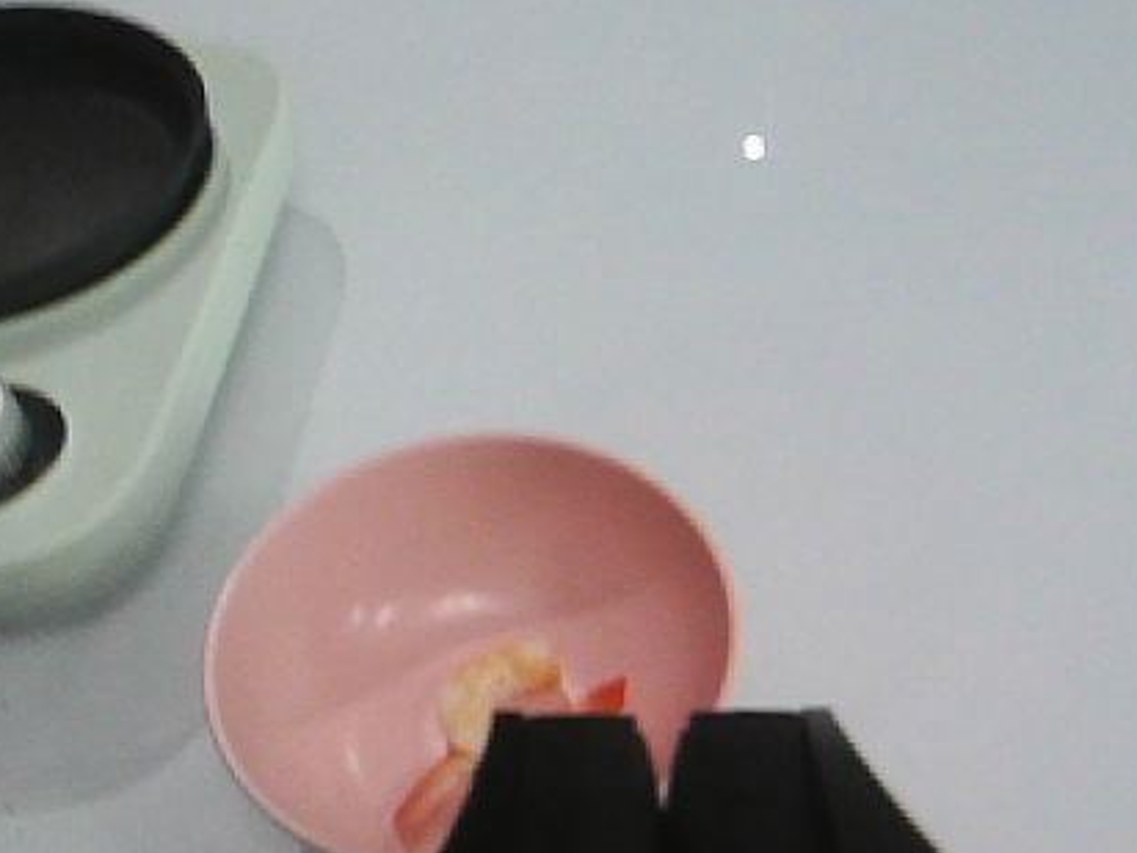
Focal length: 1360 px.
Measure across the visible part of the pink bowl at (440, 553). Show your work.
Real size ≈ 13.4 cm
Edge pixels: (216, 735), (710, 544)
Size in the image = √((710 − 216)² + (735 − 544)²) = 530 px
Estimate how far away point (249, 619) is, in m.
0.36
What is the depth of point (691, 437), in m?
0.47
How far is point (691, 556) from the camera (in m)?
0.37
